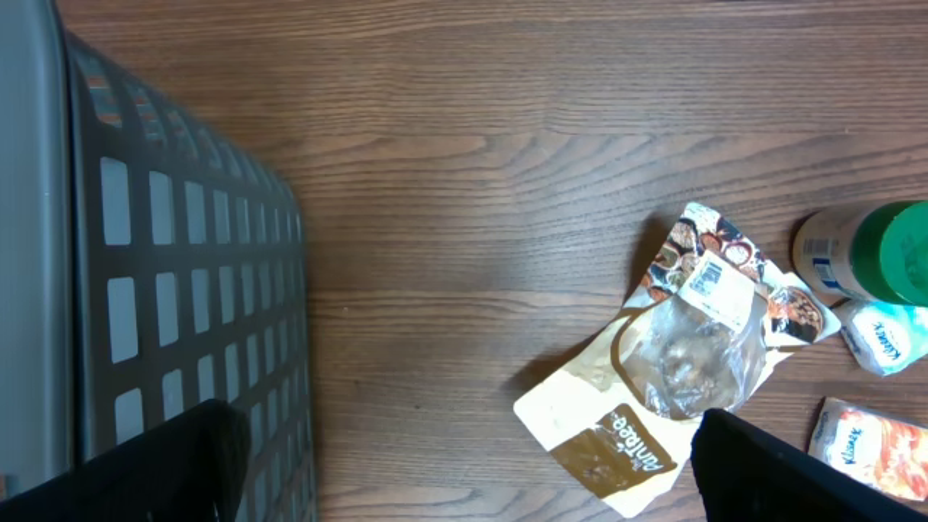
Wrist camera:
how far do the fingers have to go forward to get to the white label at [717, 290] 0.209 m along the approach axis.
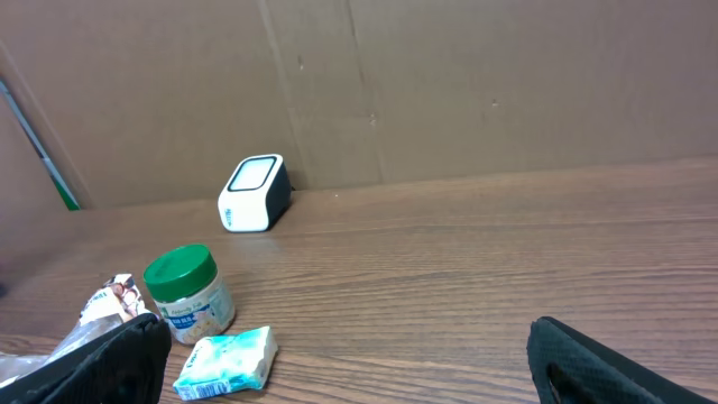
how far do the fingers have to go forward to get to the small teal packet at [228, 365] 0.145 m along the approach axis.
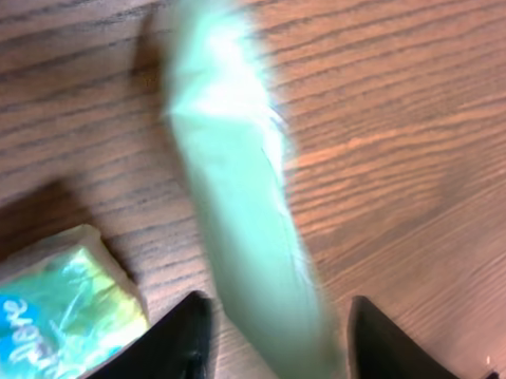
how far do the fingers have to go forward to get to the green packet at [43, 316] 0.016 m along the approach axis.
